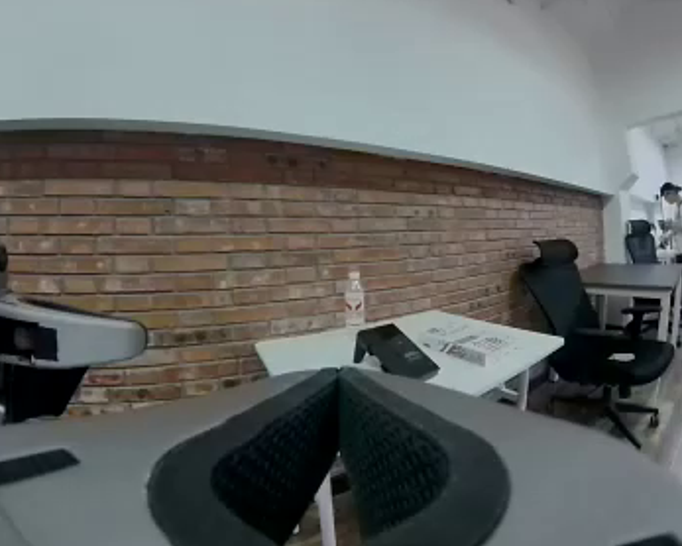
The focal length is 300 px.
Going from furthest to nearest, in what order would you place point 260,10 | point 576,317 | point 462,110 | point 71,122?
1. point 576,317
2. point 462,110
3. point 260,10
4. point 71,122

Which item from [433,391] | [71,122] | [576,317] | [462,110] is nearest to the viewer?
[433,391]

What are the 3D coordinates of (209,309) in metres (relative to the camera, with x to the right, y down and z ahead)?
(-0.428, 0.127, 0.933)

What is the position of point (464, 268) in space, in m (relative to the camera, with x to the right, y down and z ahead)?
(0.627, -0.014, 1.453)

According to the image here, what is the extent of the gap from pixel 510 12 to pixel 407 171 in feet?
5.340

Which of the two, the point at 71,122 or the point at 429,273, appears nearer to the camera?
the point at 71,122

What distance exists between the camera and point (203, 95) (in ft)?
2.401

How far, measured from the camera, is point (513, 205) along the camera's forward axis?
5.397ft

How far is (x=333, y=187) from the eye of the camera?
3.598 feet

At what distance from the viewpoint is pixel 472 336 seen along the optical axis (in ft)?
2.837

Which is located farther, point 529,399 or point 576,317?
point 529,399

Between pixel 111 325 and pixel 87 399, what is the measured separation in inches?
38.69

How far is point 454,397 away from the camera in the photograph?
0.300ft

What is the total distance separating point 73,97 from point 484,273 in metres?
1.872

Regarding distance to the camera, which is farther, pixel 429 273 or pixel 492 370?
pixel 429 273

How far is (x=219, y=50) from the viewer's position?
2.394 ft

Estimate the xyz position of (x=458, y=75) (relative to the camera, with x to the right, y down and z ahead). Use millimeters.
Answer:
(585, -943, 1193)

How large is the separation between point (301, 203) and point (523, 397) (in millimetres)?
1040

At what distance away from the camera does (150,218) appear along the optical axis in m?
0.827

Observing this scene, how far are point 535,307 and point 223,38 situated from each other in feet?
7.367

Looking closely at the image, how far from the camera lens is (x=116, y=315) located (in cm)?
80.5

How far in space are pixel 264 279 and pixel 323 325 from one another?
0.282 metres

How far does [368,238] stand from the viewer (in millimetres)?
1183
